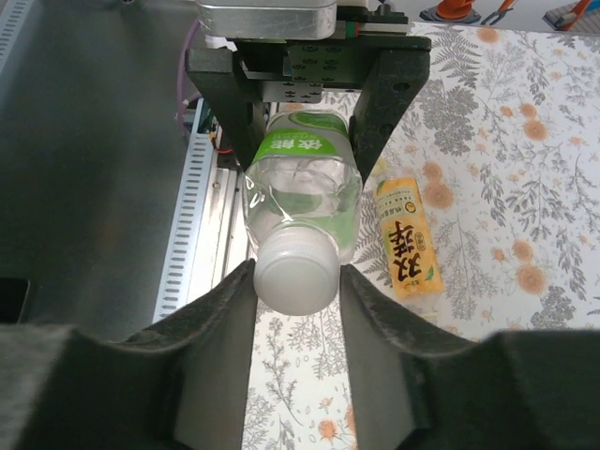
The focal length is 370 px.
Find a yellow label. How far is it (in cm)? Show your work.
Pixel: (407, 238)
Endpoints: (392, 180), (420, 292)
Apparent size = √((420 − 392)² + (292 − 180)²) = 115 px
Real size ≈ 15.2 cm
Depth = focal length × real size ÷ apparent size = 370 × 15.2 ÷ 115 = 48.9 cm
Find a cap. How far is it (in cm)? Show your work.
Pixel: (296, 271)
Endpoints: (297, 226), (297, 315)
Apparent size = 315 − 226 = 89 px
Real size ≈ 3.4 cm
Depth = focal length × real size ÷ apparent size = 370 × 3.4 ÷ 89 = 14.1 cm
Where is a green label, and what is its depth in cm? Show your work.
Pixel: (286, 141)
Endpoints: (261, 145), (329, 140)
Apparent size = √((329 − 261)² + (145 − 140)²) = 68 px
Real size ≈ 3.6 cm
Depth = focal length × real size ÷ apparent size = 370 × 3.6 ÷ 68 = 19.6 cm
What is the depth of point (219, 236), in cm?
52.3
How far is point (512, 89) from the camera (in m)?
0.642
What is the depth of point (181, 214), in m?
0.534
